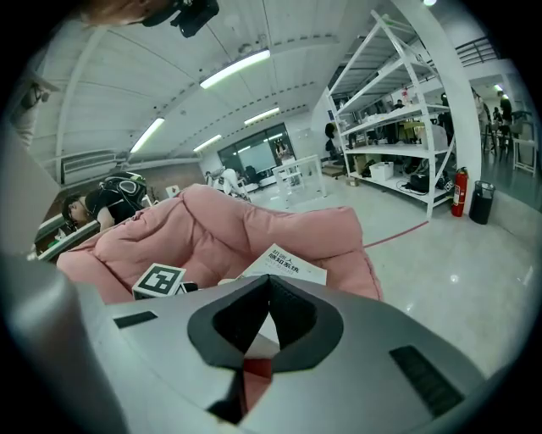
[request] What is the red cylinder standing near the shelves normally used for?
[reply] Putting out fires
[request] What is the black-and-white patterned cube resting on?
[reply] The pink cushioned seat
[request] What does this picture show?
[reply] A fisheye view from a gripper facing a pink cushioned seat with a book and a marker cube on it, in a bright workshop with white shelves and a few people.
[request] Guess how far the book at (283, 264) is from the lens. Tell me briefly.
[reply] Approximately 0.31 m.
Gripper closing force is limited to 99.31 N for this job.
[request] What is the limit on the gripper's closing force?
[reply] 99.31 N
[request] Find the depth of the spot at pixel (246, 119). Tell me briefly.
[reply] I'd estimate 3.90 m.
